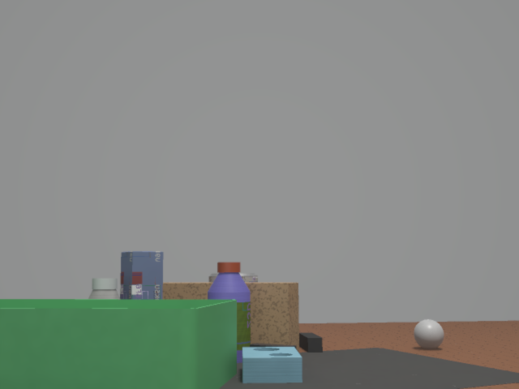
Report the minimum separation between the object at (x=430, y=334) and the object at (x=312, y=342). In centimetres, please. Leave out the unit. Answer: 14
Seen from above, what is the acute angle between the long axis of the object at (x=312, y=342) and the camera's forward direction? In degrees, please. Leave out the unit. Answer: 6
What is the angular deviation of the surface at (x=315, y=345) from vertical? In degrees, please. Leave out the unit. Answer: 0
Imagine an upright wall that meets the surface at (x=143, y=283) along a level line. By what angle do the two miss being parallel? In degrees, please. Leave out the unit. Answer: 0
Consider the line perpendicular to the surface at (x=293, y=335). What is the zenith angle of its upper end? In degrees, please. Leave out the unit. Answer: 90
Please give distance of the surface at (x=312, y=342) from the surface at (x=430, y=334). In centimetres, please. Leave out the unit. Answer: 17
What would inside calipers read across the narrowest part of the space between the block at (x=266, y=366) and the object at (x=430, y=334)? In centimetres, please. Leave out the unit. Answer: 25
